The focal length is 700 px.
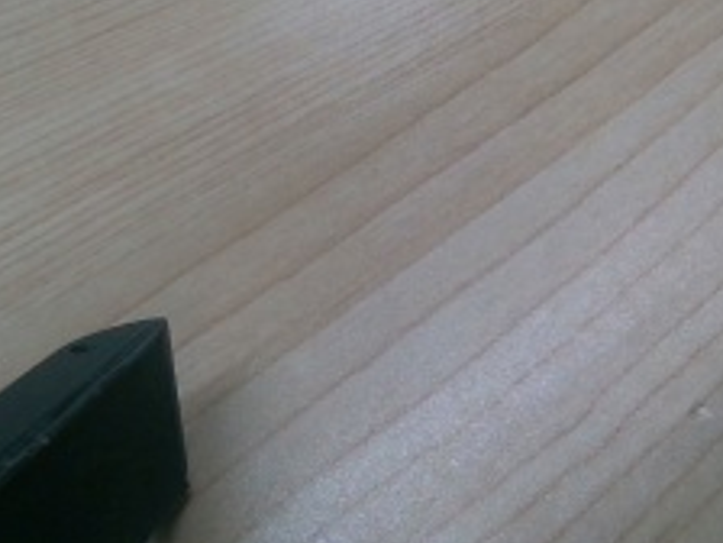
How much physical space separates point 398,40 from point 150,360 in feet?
0.266

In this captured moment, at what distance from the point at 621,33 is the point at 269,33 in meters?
0.066

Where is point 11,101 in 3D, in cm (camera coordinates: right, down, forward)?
(-6.2, -3.0, 13.5)

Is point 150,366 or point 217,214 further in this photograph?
point 217,214

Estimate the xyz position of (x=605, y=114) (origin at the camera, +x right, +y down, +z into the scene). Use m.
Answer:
(0.043, -0.028, 0.120)

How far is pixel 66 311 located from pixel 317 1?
0.074m

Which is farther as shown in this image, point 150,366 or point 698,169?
point 698,169

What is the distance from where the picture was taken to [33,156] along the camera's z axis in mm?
128

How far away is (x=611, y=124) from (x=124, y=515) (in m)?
0.096

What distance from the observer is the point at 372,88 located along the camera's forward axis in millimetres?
128

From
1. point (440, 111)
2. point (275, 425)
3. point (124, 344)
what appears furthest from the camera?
point (440, 111)

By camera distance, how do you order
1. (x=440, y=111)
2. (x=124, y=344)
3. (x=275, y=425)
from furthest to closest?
(x=440, y=111) > (x=275, y=425) > (x=124, y=344)

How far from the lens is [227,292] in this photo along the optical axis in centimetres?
11.1

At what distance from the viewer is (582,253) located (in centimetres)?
10.7

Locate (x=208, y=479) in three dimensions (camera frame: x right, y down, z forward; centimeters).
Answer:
(-2.1, 2.8, 9.7)

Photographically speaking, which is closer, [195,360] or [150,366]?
[150,366]

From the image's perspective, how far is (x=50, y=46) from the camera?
0.141 m

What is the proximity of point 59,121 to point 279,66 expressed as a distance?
40mm

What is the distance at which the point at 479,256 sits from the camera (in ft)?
0.358

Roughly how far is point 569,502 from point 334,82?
8.3cm

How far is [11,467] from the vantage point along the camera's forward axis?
0.196 ft

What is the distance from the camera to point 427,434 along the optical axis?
9.7 cm

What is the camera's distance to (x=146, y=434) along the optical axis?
0.078 meters
